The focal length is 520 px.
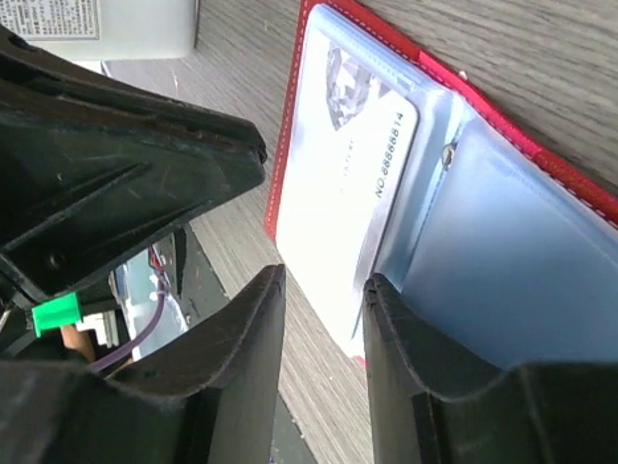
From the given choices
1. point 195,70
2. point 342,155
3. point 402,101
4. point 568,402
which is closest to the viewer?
point 568,402

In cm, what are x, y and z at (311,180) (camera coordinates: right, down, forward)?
(0.1, -1.6, 16.6)

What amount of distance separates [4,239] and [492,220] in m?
0.137

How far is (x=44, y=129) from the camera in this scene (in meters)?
0.143

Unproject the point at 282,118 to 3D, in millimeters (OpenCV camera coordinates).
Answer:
(-10, -44, 201)

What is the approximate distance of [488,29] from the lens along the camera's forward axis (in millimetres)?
105

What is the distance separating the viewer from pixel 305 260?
0.605 ft

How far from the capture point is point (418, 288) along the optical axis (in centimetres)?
13.0

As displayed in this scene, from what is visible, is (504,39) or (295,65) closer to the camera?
(504,39)

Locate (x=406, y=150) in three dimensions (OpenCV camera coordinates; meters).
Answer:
(0.023, -0.019, 0.120)

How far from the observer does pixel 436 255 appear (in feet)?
0.399

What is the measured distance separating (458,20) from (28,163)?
0.412 ft

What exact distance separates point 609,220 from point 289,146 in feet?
0.423

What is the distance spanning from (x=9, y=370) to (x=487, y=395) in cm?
3.5

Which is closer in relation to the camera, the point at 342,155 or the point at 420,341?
the point at 420,341

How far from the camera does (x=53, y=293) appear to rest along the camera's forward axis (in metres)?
0.167

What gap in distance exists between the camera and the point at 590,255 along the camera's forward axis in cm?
8.6

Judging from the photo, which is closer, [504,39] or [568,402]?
[568,402]

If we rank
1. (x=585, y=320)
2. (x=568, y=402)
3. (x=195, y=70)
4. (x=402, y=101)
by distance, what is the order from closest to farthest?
(x=568, y=402), (x=585, y=320), (x=402, y=101), (x=195, y=70)

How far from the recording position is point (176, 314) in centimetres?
49.1

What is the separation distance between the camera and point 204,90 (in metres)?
0.296

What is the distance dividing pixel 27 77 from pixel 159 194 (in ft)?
0.167

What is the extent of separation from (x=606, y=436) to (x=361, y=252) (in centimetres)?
11.6
